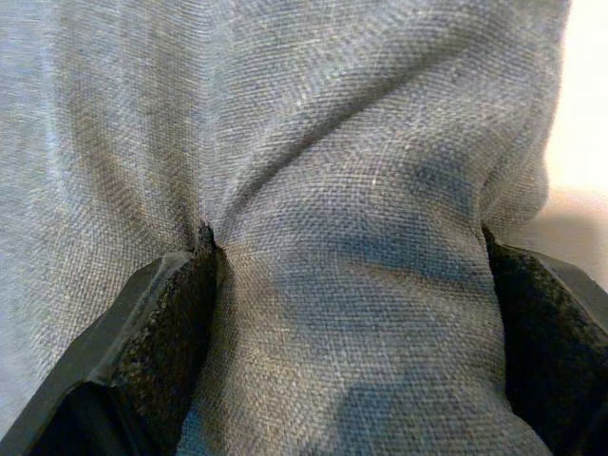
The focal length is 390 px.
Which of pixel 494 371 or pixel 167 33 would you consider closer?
pixel 494 371

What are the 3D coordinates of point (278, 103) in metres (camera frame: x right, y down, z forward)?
(-0.006, -0.024, 0.077)

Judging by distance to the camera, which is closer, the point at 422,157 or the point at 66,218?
the point at 422,157

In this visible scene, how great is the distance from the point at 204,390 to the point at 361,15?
0.081 metres

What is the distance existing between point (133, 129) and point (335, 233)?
5.7 cm

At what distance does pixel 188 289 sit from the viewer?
80 mm

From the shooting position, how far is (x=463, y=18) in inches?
2.51

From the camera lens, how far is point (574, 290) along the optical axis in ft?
0.222

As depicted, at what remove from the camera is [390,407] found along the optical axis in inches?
2.52

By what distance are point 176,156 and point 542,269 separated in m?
0.083

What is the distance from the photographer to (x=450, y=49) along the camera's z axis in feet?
0.217

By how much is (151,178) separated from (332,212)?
49mm

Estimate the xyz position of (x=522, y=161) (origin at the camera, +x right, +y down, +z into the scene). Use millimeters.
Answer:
(45, -13, 82)

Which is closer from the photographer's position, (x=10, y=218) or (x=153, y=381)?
(x=153, y=381)

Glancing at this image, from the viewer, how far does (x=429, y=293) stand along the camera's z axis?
73 mm

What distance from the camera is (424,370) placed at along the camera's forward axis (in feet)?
0.217

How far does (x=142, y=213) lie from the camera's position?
0.304 ft

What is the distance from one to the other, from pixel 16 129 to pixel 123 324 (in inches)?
2.85

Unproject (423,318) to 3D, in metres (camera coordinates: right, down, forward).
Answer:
(0.021, 0.018, 0.070)

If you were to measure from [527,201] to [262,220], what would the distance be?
66mm

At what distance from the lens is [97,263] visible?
0.089 metres
